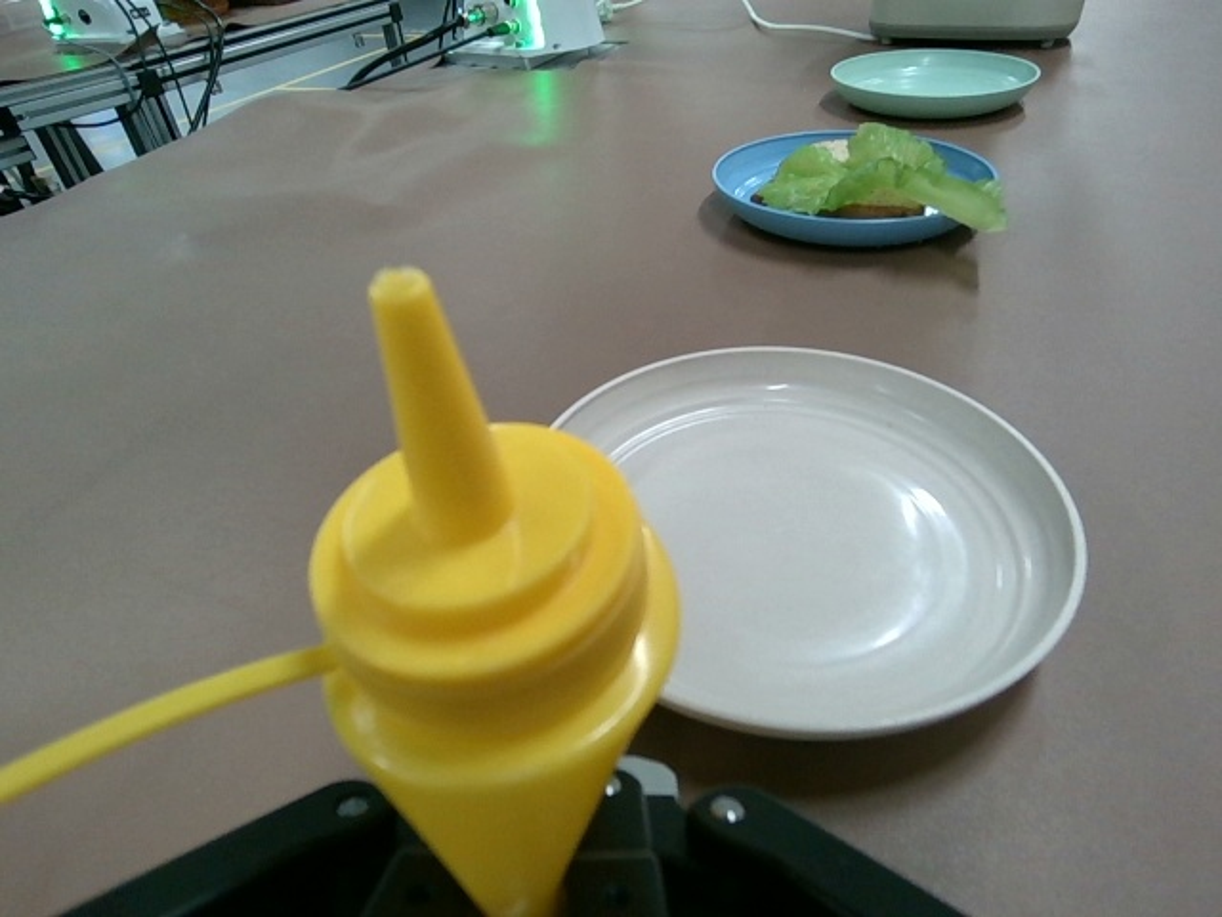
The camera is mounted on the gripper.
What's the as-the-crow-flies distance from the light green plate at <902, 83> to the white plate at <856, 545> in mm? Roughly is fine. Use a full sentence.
Going straight from the light green plate at <902, 83> to the white plate at <856, 545> covers 704 millimetres.

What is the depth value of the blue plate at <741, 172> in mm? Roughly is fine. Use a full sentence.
Seen from the camera, the blue plate at <741, 172> lies at a depth of 561 millimetres.

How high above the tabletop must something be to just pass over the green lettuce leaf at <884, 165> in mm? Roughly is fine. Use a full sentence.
Measured up from the tabletop, the highest point of the green lettuce leaf at <884, 165> is at 54 millimetres.

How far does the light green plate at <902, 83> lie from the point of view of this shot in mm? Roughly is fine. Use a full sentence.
The light green plate at <902, 83> has a depth from the camera of 783 millimetres.

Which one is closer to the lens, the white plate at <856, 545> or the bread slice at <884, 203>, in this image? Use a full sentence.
Of the two, the white plate at <856, 545> and the bread slice at <884, 203>, the one nearest the camera is the white plate.

